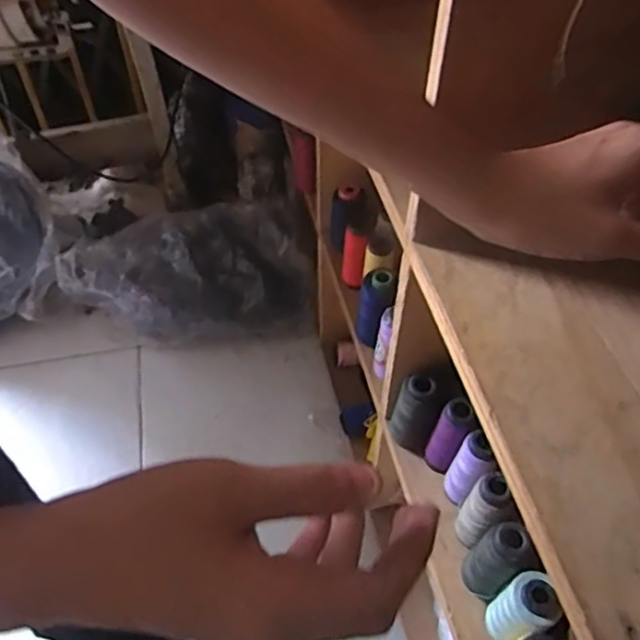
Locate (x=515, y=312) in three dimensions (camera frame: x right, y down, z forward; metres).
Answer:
(0.148, -0.006, 0.457)

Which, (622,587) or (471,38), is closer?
(622,587)

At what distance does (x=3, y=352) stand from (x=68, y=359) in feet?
0.424

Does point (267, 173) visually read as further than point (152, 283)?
Yes

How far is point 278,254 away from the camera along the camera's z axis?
1.229 m

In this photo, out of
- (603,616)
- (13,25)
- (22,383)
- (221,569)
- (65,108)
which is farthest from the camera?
(65,108)

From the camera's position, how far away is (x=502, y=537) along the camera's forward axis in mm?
549

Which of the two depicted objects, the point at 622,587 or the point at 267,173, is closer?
the point at 622,587

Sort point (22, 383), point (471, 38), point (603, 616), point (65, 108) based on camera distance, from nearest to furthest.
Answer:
point (603, 616)
point (471, 38)
point (22, 383)
point (65, 108)

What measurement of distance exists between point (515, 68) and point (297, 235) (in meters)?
0.874

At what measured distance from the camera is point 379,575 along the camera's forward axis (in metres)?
0.212

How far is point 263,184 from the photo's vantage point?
4.289ft

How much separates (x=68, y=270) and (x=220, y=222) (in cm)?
29.8

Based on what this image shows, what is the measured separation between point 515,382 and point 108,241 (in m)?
0.965

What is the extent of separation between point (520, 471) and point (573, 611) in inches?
3.24

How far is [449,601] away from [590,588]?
31.3 centimetres

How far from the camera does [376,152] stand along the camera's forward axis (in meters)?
0.314

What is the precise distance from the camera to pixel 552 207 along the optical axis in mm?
293

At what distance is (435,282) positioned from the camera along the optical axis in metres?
0.480

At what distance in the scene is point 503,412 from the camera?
15.99 inches

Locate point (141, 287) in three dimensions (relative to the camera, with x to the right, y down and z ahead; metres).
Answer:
(-0.332, -0.061, 1.123)

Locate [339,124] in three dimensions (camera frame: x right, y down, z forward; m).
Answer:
(0.010, -0.100, 0.311)

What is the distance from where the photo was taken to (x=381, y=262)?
0.767 meters
